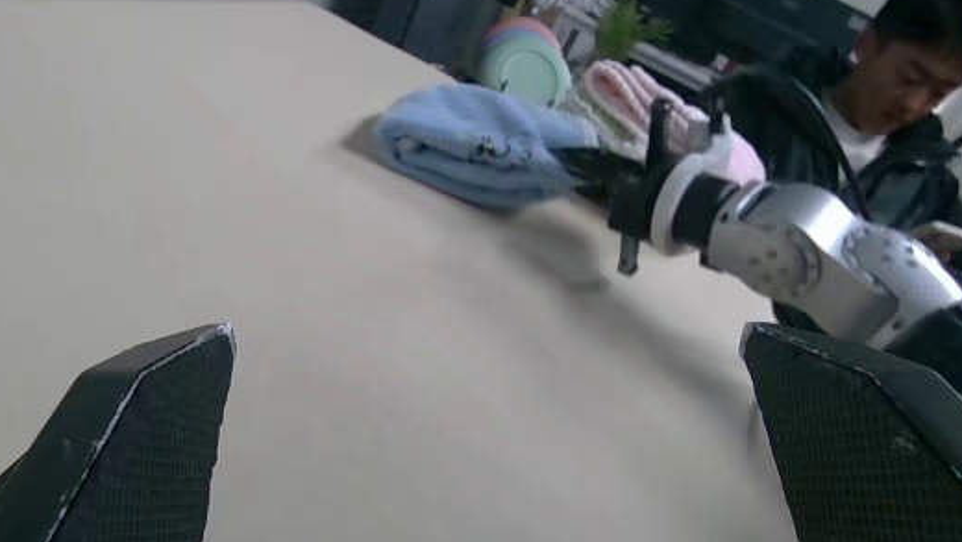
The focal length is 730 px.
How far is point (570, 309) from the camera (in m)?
0.446
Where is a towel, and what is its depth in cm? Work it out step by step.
Pixel: (472, 143)
Edges: (384, 114), (574, 176)
Span in pixels = √((574 - 384)² + (176 - 114)²) = 200 px
True span ≈ 14.1 cm
Distance = focal length · true span / span in pixels = 730 · 14.1 / 200 = 51.5 cm
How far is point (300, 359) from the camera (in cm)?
29.7
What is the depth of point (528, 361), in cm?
37.2
